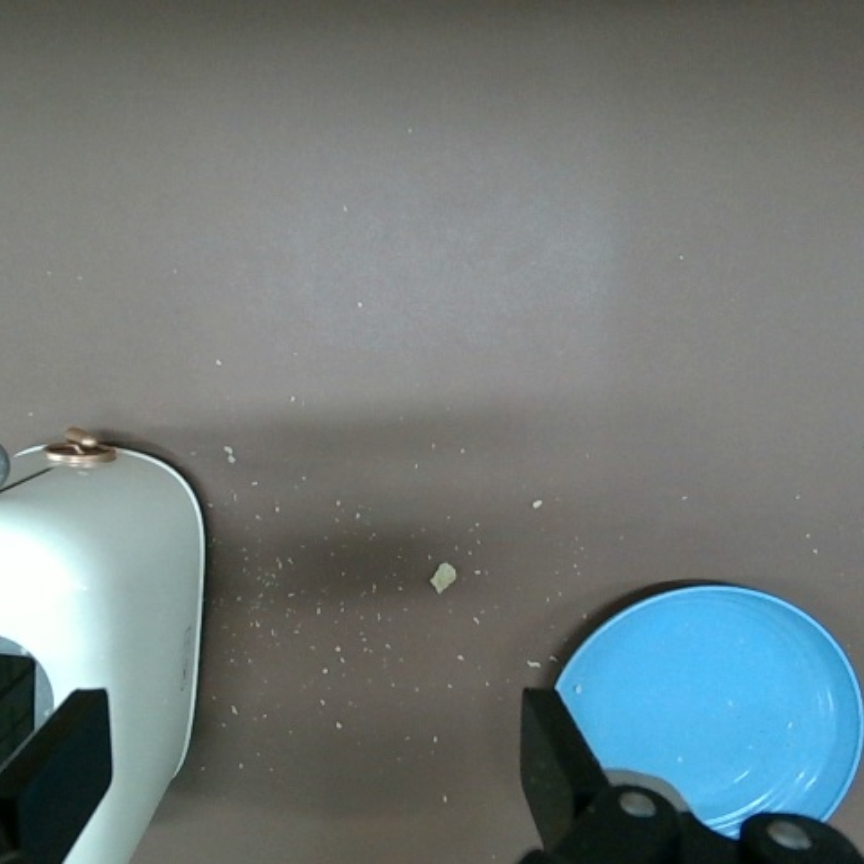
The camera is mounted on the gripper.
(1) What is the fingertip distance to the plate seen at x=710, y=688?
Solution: ~38cm
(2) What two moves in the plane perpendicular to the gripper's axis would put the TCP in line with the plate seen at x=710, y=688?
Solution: 23cm to the right / 12cm down
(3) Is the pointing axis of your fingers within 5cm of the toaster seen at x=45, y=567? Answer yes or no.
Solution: no
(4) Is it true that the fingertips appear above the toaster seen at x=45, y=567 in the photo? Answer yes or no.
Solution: no
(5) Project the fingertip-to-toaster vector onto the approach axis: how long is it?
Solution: ~12cm
